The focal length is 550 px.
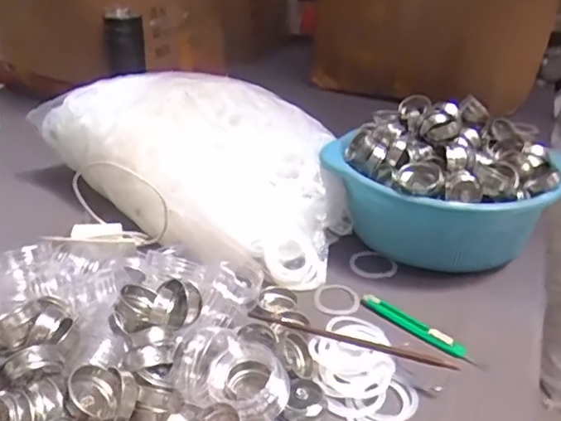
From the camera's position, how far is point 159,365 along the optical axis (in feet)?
1.451

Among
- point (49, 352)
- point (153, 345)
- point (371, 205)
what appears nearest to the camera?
point (49, 352)

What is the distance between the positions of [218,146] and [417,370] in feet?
1.173

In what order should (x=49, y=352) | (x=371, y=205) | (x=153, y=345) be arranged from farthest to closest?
(x=371, y=205), (x=153, y=345), (x=49, y=352)

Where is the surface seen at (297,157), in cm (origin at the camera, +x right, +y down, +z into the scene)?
(2.2, -6.9, 71.6)

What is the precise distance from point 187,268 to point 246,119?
304 millimetres

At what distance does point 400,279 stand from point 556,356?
37.84 inches

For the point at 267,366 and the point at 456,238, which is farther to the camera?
the point at 456,238

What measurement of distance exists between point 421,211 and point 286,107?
266 millimetres

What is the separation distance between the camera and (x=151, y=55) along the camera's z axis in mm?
1156

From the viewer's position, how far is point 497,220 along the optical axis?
23.90 inches

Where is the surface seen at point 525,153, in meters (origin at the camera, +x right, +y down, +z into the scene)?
(0.307, -0.071, 0.690)

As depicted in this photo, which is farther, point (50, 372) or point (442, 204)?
point (442, 204)

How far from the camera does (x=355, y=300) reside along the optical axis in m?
0.639

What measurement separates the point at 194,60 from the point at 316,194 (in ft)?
2.259

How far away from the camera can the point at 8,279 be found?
0.565 metres

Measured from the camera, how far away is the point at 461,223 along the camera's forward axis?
0.609m

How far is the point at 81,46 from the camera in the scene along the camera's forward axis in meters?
1.059

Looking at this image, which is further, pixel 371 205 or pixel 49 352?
pixel 371 205

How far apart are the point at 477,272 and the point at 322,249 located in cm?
19.0

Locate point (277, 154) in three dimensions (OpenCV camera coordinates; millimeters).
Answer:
(-4, -73, 721)

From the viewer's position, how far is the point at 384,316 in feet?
1.972

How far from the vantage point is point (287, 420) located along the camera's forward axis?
0.470 meters
